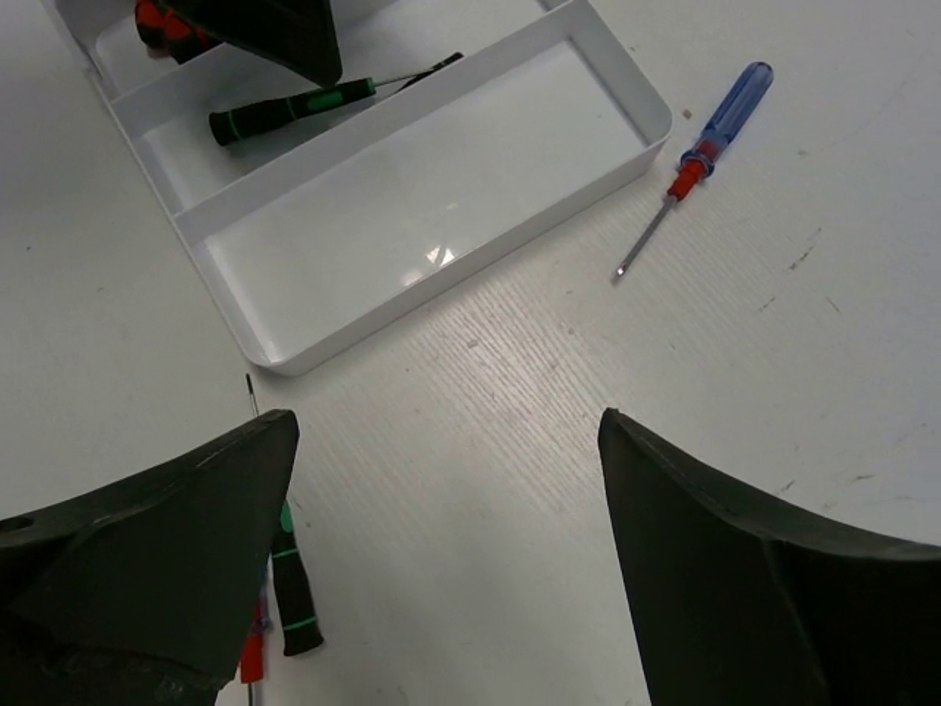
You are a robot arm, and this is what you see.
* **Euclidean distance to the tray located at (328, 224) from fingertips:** 225 millimetres
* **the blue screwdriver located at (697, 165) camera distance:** 331 millimetres
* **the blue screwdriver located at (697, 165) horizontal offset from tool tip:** right 136 millimetres
